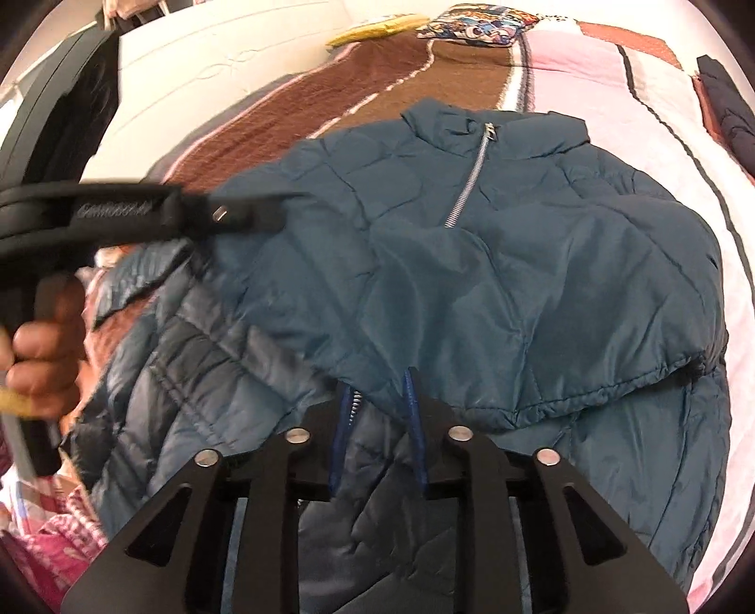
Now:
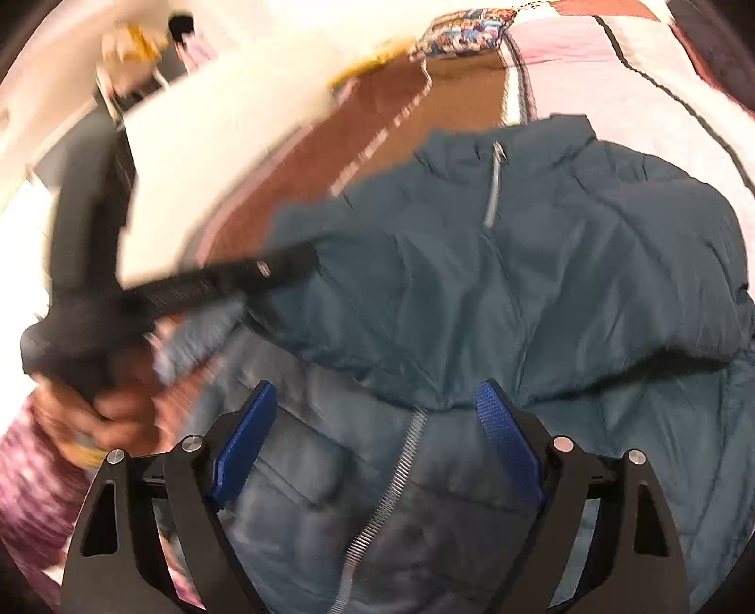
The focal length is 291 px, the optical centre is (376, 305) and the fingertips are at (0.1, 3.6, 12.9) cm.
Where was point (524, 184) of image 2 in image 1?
[511, 166]
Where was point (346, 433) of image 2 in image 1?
[291, 389]
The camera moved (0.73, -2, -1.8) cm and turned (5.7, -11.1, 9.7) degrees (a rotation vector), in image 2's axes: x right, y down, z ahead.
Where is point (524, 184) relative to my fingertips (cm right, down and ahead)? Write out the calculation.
Same point in image 1: (511, 166)
Lens distortion: too large to triangulate
Estimated depth ≈ 25.5 cm
Right of the camera ≈ 15.5 cm
Down from the camera ≈ -12.6 cm
From the fingertips = (right, down, depth) - fingertips = (15.5, -12.6, 25.5) - (0.1, 3.6, 12.9) = (15.4, -16.2, 12.6) cm
Between the fingers? no
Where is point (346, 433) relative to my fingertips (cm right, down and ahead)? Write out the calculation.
Same point in image 1: (291, 389)
Lens distortion: too large to triangulate
Estimated depth ≈ 18.7 cm
Right of the camera ≈ -2.1 cm
Down from the camera ≈ 8.8 cm
From the fingertips = (right, down, depth) - fingertips = (-2.1, 8.8, 18.7) - (0.1, 3.6, 12.9) = (-2.2, 5.2, 5.8) cm
Between the fingers? no
